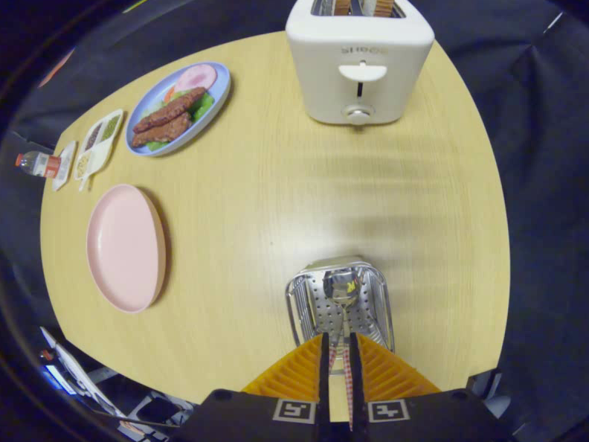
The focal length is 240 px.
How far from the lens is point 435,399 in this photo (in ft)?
0.164

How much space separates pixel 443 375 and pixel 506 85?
0.906m

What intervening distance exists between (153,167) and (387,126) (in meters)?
0.370

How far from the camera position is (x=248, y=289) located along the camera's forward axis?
0.286 metres

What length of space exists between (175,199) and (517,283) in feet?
2.320

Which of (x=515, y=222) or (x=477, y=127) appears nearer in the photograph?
(x=477, y=127)

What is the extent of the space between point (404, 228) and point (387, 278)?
0.074 metres

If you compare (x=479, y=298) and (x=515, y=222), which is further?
(x=515, y=222)

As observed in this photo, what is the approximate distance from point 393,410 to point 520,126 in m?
0.852

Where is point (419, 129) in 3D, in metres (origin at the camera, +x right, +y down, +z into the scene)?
(0.164, -0.150, 0.276)

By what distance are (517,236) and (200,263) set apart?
65.5cm

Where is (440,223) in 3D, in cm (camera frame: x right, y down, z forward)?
(17.9, 0.1, 25.8)

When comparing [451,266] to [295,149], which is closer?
[451,266]

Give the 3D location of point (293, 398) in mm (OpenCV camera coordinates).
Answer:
(-6, 82, 72)

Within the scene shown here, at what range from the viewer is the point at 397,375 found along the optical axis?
80 mm

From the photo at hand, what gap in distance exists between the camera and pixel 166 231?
0.318m

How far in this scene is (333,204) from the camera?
285 mm

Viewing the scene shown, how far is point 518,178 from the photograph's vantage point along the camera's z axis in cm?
44.4

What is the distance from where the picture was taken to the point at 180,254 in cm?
30.9

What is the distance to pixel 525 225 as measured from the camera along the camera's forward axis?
0.388 metres

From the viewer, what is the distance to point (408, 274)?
0.257 m
